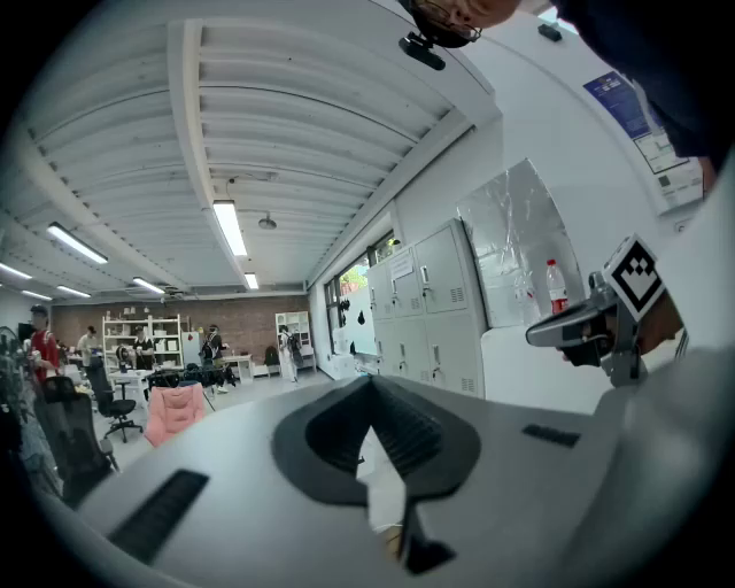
Q1. What's the depth to point (329, 278)? Answer in meters. Roughly is fine.
A1. 4.4

Q2. is point (310, 148) nearer to camera compared to point (361, 254)
(yes/no)
A2. Yes

Q3. Compare point (458, 339) with point (245, 331): which one is closer to the camera?
A3. point (458, 339)

Q4. Say which is nearer to the lens: point (374, 292) or point (339, 262).
A4. point (374, 292)

